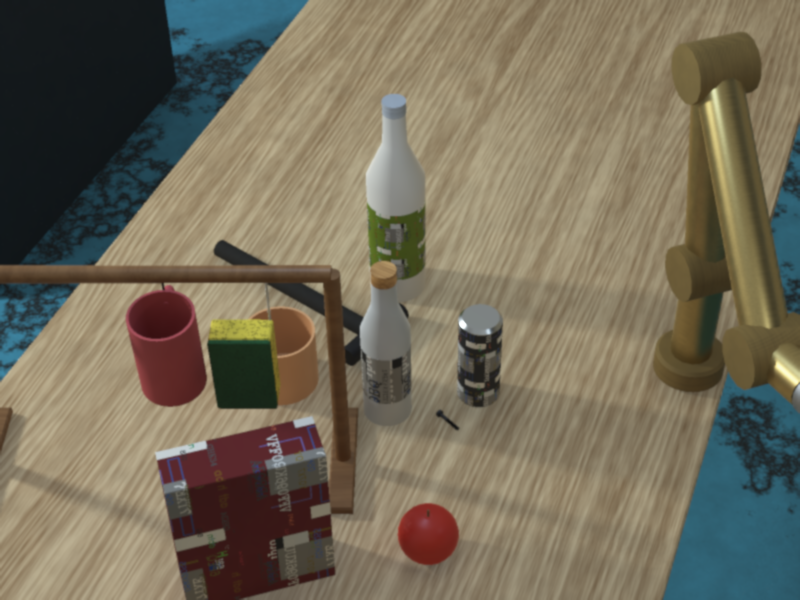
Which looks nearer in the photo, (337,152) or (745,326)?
(745,326)

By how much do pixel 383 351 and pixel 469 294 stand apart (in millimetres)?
293

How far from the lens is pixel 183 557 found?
1.454 meters

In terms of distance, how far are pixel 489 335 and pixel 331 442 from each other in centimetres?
23.6

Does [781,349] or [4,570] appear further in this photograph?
[4,570]

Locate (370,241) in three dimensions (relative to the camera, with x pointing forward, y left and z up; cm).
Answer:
(183.4, 3.9, 7.7)

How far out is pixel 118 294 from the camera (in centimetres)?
189.8

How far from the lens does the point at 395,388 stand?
1.671 meters

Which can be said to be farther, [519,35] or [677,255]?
[519,35]

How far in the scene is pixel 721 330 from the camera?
182.8cm

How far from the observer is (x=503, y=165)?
2.096m

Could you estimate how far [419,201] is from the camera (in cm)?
177.9

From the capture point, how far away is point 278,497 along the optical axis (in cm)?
143.5

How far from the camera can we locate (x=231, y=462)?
1409 millimetres

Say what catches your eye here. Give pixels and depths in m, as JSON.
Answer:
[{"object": "box", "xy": [249, 511], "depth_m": 1.436}, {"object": "sponge", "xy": [244, 364], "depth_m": 1.509}]

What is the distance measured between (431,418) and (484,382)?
0.082 meters

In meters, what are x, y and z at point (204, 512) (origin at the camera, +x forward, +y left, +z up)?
(1.416, 0.199, -0.216)

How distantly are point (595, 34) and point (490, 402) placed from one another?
88.2cm
